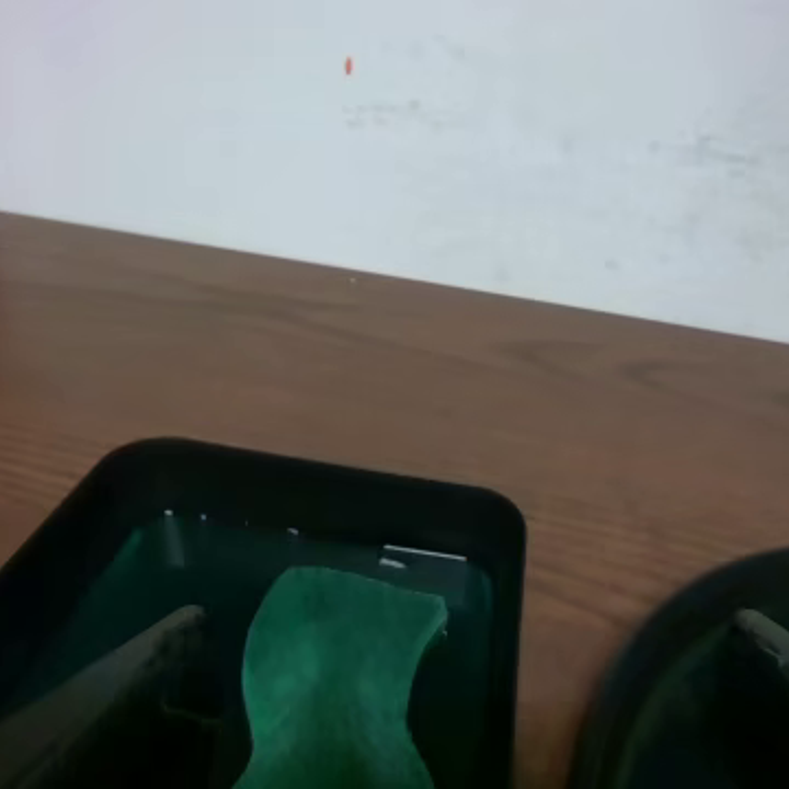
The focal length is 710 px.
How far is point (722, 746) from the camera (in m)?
0.267
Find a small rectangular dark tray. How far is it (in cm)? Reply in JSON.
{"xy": [189, 518], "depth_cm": 34.5}
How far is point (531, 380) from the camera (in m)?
0.498
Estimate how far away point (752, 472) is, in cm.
42.9
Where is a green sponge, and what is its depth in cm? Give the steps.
Position in the image: (345, 627)
Opposite edges: (244, 675), (408, 689)
Size in the image = sqrt((408 - 244)**2 + (689 - 675)**2) = 165 px
Actual size ~ 5.9 cm
Distance = focal length * actual size / size in the image = 710 * 5.9 / 165 = 25.4 cm
